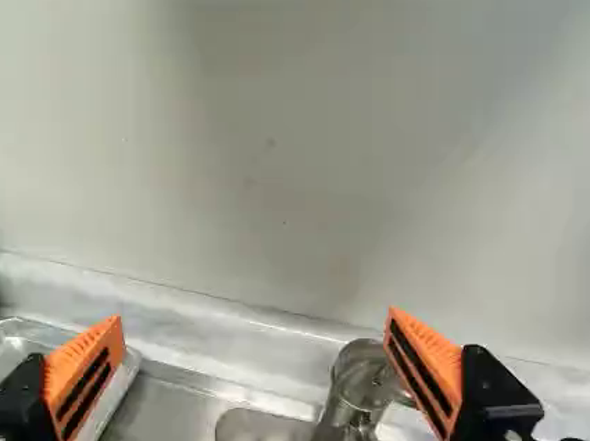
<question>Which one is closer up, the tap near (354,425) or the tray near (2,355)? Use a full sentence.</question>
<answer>Comparing the tap near (354,425) and the tray near (2,355), the smaller distance from the camera belongs to the tap.</answer>
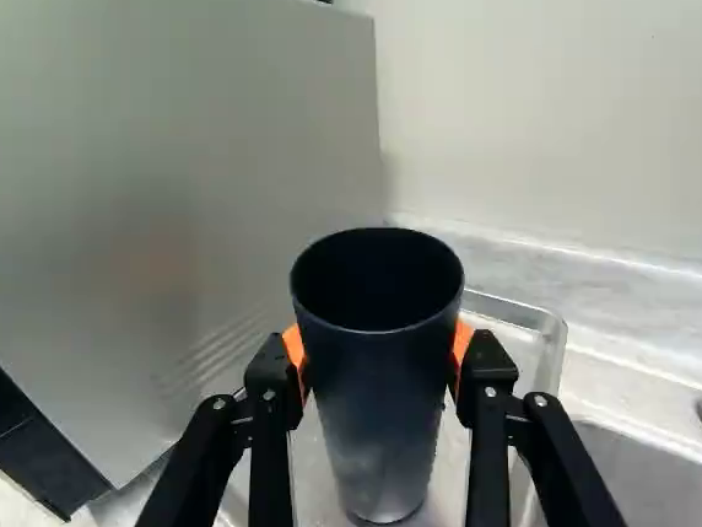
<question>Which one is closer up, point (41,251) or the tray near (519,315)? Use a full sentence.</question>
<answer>Comparing point (41,251) and the tray near (519,315), the smaller distance from the camera belongs to point (41,251).</answer>
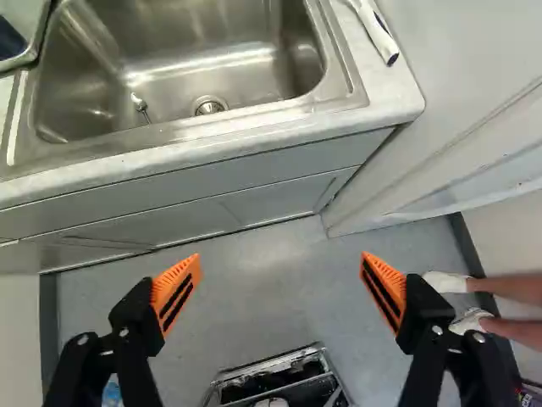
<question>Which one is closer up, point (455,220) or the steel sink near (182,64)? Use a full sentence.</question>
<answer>Comparing point (455,220) and the steel sink near (182,64), the smaller distance from the camera belongs to the steel sink near (182,64).</answer>
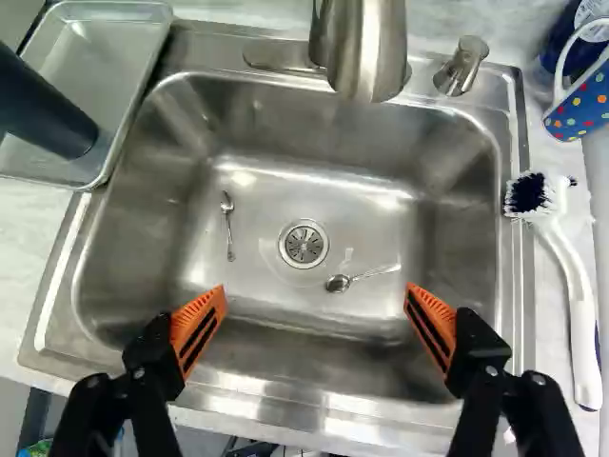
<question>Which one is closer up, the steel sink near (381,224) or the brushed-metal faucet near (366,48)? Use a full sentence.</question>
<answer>Comparing the steel sink near (381,224) and the brushed-metal faucet near (366,48), the smaller distance from the camera belongs to the brushed-metal faucet.</answer>
